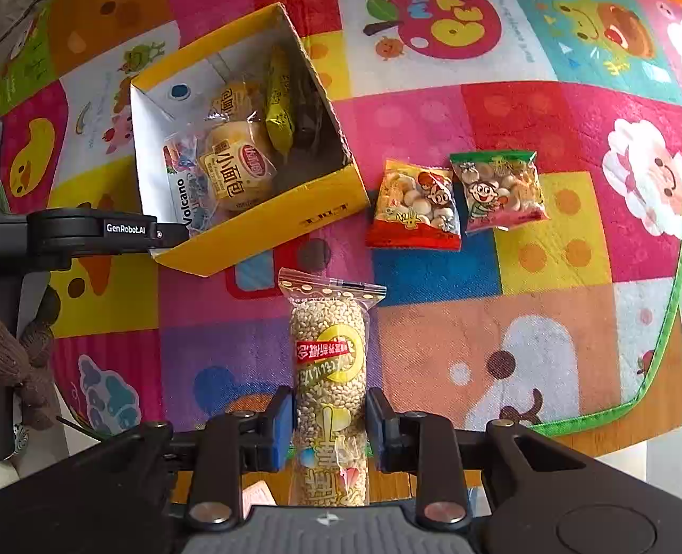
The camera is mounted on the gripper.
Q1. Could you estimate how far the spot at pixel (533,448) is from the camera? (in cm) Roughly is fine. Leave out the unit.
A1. 8

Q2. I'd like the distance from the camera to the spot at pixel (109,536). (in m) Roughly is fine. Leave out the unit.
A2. 0.04

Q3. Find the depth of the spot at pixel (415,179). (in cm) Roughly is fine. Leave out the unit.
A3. 30

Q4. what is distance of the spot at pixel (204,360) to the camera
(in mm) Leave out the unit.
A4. 326

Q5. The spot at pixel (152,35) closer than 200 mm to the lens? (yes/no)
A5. no

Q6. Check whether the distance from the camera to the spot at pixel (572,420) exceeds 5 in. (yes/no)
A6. yes

